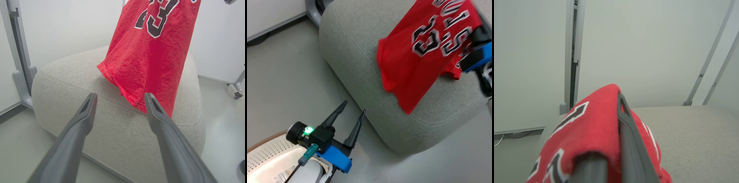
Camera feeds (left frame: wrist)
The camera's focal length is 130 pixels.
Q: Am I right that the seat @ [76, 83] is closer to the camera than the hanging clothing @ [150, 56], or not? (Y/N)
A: N
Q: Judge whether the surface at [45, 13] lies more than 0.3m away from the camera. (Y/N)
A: Y
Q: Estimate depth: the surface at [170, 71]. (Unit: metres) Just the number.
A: 0.217
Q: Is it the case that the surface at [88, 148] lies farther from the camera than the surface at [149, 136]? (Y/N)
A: Y
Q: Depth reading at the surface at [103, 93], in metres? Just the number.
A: 0.316
